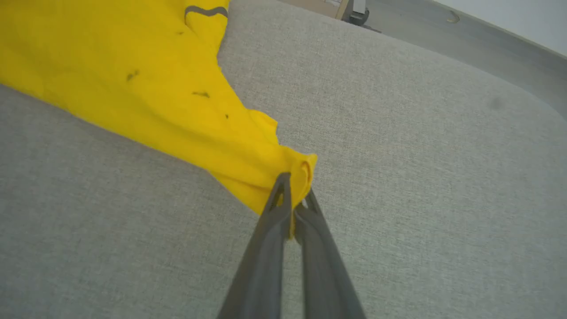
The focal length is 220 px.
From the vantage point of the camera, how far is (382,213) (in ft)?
0.532

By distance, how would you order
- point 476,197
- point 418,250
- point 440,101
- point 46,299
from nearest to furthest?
1. point 46,299
2. point 418,250
3. point 476,197
4. point 440,101

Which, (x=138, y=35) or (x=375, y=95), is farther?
(x=375, y=95)

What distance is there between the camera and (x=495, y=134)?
210 mm

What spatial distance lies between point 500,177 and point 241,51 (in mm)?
263

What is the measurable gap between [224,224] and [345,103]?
13.8cm

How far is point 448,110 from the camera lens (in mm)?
209

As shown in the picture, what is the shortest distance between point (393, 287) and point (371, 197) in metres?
0.062

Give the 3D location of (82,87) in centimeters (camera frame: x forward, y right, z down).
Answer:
(14.9, -14.2, -5.1)

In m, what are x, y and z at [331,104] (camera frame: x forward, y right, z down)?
(0.187, 0.041, -0.046)

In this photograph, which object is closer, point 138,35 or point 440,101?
point 138,35

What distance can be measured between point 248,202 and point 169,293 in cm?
7.0

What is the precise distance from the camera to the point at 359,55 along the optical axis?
0.215 m

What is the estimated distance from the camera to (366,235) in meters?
0.155

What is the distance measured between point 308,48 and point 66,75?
0.194 metres

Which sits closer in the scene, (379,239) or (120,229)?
(120,229)

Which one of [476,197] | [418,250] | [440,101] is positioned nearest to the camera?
[418,250]

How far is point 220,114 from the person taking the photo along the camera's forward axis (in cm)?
14.1

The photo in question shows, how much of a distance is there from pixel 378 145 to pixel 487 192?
10.9 centimetres

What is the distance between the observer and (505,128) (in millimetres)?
216

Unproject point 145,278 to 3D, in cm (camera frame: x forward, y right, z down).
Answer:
(12.6, -8.1, 7.1)

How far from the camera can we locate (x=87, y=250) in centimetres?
12.6

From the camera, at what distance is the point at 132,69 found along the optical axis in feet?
0.490
